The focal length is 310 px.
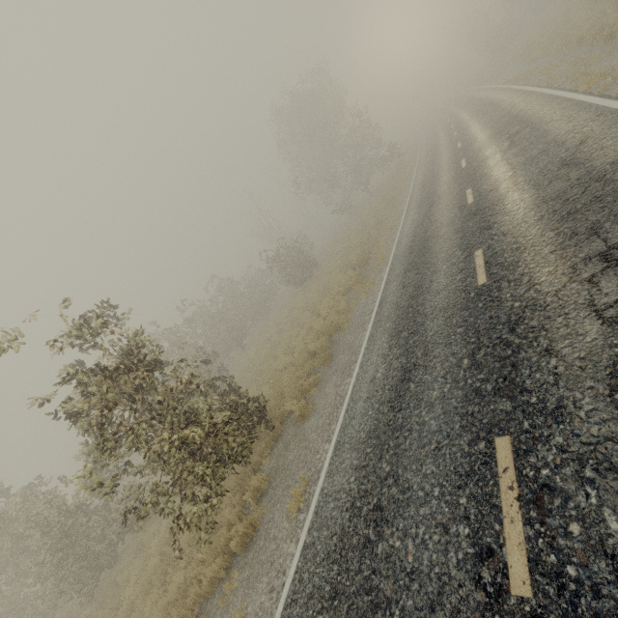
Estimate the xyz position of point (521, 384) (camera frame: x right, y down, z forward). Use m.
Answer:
(2.74, 0.98, 3.98)

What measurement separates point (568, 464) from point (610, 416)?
63 centimetres

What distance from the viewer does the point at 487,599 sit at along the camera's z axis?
9.04 feet

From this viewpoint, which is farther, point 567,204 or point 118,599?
point 118,599

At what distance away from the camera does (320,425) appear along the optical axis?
26.2 ft

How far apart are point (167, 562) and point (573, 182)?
13.7m

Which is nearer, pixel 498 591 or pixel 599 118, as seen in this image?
pixel 498 591

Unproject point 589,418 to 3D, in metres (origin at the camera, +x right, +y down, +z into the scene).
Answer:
(2.84, 1.11, 3.13)

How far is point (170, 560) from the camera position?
28.5ft

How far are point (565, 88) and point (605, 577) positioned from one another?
15.4 m

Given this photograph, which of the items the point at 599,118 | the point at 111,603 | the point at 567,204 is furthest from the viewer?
the point at 111,603

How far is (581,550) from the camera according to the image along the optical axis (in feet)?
8.24

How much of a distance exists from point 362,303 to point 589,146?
298 inches

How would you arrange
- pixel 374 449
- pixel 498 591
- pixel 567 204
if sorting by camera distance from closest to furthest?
pixel 498 591, pixel 374 449, pixel 567 204

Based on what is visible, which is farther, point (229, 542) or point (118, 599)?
point (118, 599)

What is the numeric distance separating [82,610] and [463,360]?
15977mm

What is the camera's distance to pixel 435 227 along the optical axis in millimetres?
10945

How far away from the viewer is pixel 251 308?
3152 centimetres

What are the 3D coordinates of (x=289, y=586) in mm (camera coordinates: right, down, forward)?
(-307, 4303, 4789)

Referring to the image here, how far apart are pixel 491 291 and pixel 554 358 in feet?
7.31

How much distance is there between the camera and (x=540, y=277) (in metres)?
5.11
